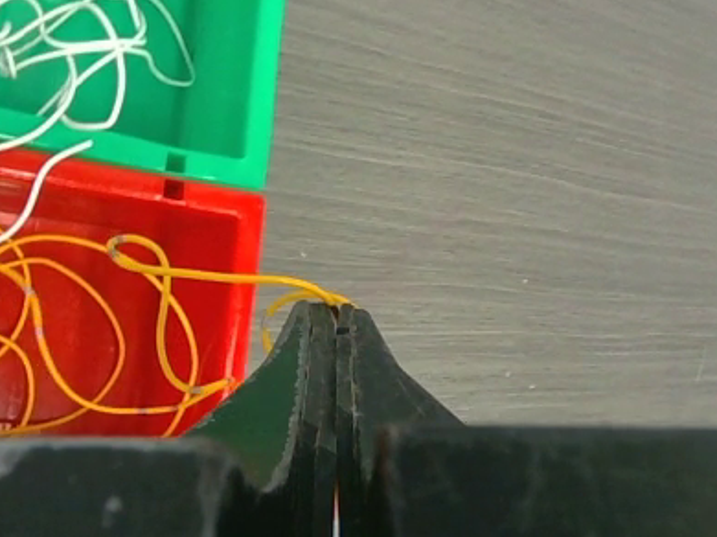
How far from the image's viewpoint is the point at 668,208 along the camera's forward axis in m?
0.528

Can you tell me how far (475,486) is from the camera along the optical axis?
0.033 metres

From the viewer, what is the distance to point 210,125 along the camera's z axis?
291mm

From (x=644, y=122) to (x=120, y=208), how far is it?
40.2 cm

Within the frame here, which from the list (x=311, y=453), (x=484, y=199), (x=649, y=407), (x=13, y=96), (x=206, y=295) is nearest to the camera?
(x=311, y=453)

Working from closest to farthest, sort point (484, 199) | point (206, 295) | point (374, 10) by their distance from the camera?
point (206, 295), point (374, 10), point (484, 199)

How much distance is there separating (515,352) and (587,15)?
0.784 ft

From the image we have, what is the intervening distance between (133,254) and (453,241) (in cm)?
18.9

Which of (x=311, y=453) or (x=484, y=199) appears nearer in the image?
(x=311, y=453)

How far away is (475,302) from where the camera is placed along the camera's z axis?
42.1cm

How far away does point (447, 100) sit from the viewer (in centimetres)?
41.7

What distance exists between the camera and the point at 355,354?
0.371ft

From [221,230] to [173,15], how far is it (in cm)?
12.4

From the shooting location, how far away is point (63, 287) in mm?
292

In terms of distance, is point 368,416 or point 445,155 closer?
point 368,416

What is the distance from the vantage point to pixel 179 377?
0.276 m

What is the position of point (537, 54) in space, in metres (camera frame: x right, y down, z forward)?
(0.116, -0.138, 0.460)

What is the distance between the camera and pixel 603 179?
489 mm

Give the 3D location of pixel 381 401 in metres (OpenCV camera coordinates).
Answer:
(0.003, 0.017, 0.094)

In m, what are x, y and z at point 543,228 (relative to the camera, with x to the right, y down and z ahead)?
(0.116, -0.025, 0.455)

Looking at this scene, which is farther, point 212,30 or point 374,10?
point 374,10

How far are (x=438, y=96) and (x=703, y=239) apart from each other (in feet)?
0.878

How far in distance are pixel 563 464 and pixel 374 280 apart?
1.145 feet
